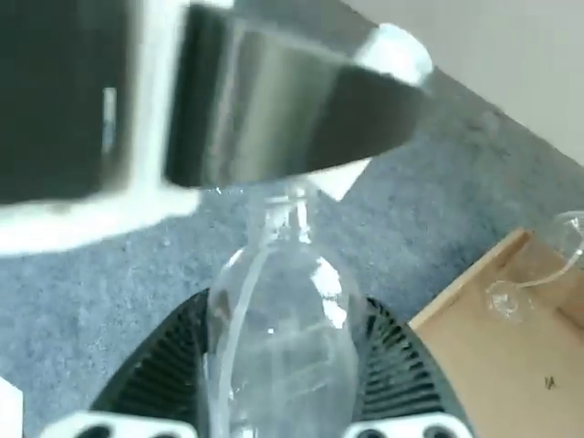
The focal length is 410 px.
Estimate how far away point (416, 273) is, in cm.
31.9
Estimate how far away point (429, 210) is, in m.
0.36
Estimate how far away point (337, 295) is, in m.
0.10
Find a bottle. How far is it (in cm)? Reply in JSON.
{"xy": [286, 312], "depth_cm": 9.3}
